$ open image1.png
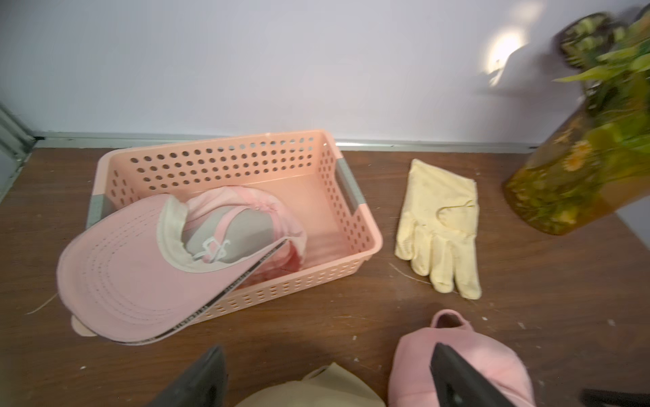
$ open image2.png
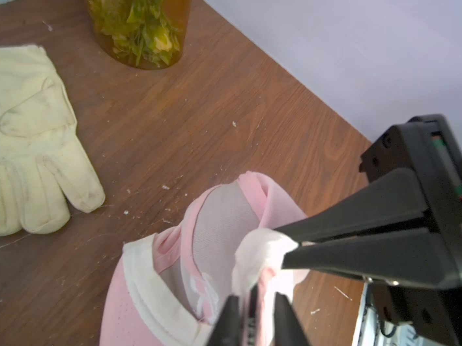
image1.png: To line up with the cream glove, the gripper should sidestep right.
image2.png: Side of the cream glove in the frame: left.
